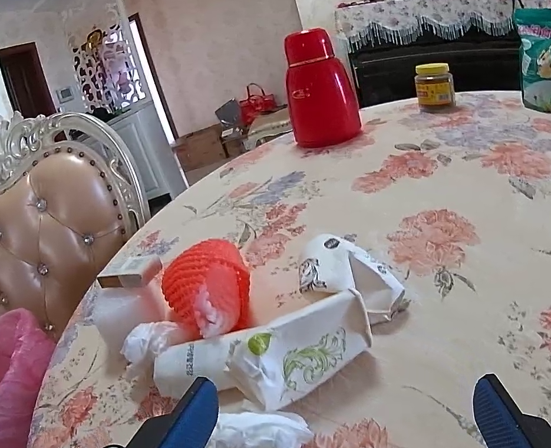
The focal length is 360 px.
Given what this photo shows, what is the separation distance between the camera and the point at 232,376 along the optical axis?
0.708ft

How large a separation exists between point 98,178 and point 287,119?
2.318 m

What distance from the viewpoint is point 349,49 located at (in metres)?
2.204

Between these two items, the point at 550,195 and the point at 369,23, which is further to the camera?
the point at 369,23

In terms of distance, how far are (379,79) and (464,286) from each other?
217.9 cm

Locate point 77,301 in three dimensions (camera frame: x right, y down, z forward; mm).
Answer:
(-427, 141, 678)

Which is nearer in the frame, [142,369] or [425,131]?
[142,369]

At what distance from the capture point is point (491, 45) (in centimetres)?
194.0

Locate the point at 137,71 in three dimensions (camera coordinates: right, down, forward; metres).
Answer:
(-1.410, -1.541, 3.216)

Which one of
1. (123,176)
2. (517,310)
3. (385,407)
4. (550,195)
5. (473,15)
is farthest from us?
(473,15)

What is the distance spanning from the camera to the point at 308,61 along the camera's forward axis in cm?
64.8

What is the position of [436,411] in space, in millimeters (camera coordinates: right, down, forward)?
(92, 108, 175)

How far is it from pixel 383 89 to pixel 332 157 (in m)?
1.820

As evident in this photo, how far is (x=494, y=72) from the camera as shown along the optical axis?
1967mm

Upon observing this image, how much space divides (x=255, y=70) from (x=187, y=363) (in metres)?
4.071

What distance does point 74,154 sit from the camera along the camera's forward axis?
0.668 meters

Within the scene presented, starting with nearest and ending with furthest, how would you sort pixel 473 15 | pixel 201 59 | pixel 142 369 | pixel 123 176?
1. pixel 142 369
2. pixel 123 176
3. pixel 473 15
4. pixel 201 59

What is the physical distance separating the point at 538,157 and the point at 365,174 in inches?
10.46

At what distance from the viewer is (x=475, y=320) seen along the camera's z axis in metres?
0.224

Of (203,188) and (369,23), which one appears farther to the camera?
(369,23)

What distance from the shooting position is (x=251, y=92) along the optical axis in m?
4.001

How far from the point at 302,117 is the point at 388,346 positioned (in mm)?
544

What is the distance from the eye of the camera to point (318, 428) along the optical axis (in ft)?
0.635
